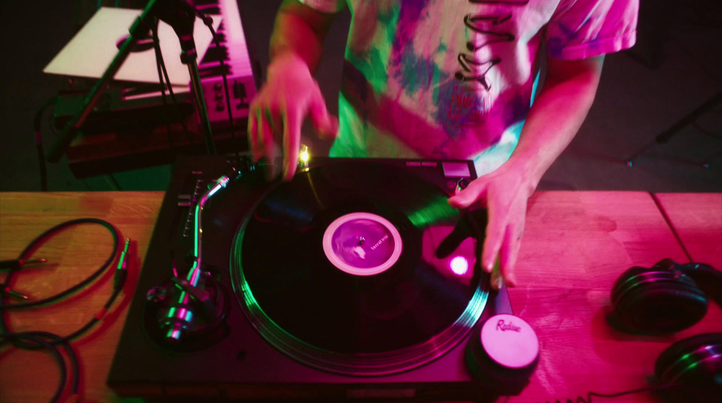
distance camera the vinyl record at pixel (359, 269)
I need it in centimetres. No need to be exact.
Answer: 54 centimetres.
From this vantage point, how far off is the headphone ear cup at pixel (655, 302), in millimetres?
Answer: 504 millimetres.
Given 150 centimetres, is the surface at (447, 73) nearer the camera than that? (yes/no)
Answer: Yes.
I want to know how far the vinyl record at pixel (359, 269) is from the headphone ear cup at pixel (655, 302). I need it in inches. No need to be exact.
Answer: 13 inches.
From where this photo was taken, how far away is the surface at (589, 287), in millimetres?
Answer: 597 millimetres.
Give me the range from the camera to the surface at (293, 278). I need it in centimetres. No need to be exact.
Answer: 50 centimetres.
